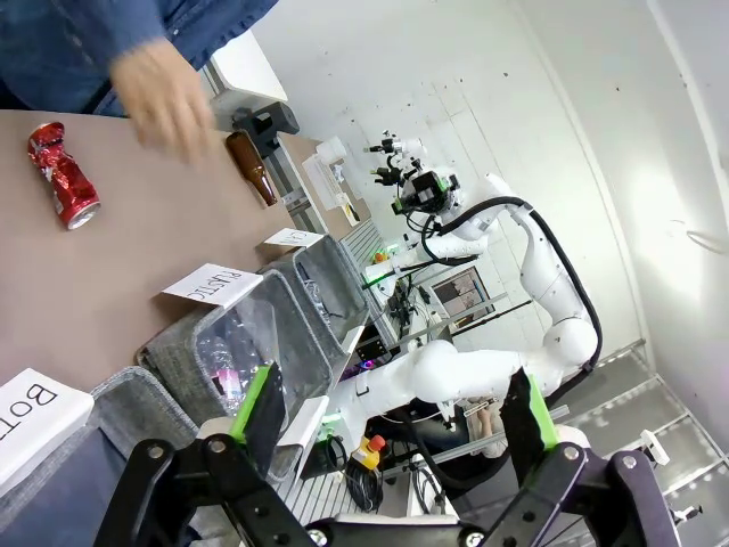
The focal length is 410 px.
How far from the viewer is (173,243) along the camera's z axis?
0.597m

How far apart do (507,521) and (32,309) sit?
449 millimetres

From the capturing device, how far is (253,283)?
572 mm

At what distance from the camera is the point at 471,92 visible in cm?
319.1

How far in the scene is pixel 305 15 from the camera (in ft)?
10.395

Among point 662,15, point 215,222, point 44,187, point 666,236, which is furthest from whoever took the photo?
point 666,236

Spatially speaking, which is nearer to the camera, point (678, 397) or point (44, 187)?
point (44, 187)

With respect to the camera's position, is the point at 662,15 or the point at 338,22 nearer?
the point at 662,15

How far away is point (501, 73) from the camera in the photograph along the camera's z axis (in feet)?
10.103

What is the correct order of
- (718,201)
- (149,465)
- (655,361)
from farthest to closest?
(655,361) → (718,201) → (149,465)

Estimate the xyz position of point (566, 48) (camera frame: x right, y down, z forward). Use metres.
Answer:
(1.603, -1.833, 2.646)

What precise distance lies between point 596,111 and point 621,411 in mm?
2681

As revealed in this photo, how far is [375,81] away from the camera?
3314 mm

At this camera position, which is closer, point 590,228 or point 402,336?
point 402,336

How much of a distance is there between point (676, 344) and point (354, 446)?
11.084 feet

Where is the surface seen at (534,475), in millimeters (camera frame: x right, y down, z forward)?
(42, 49, 89)

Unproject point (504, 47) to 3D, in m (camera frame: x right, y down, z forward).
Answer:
(1.189, -1.979, 3.003)

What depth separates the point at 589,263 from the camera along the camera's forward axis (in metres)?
3.386

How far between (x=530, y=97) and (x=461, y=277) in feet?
5.550

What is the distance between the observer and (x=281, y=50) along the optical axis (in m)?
3.321

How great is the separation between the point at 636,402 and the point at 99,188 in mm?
4218

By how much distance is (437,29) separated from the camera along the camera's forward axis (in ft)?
10.057

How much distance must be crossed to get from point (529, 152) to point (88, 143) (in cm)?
340.1
